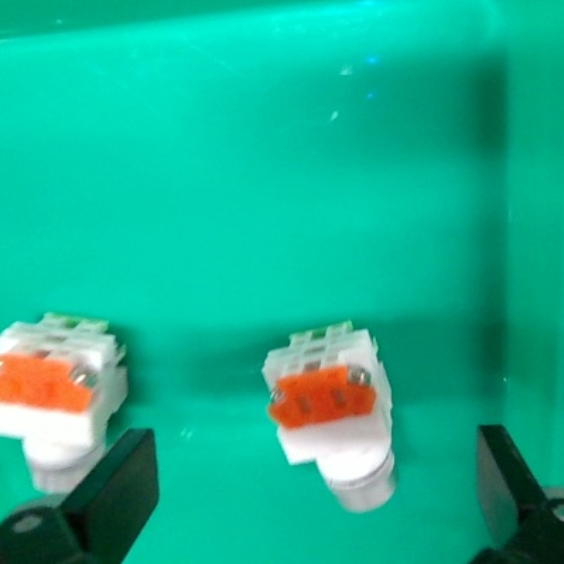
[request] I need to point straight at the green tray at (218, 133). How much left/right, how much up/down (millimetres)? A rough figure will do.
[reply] left 33, up 100
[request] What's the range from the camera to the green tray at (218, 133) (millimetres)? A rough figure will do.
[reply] 176
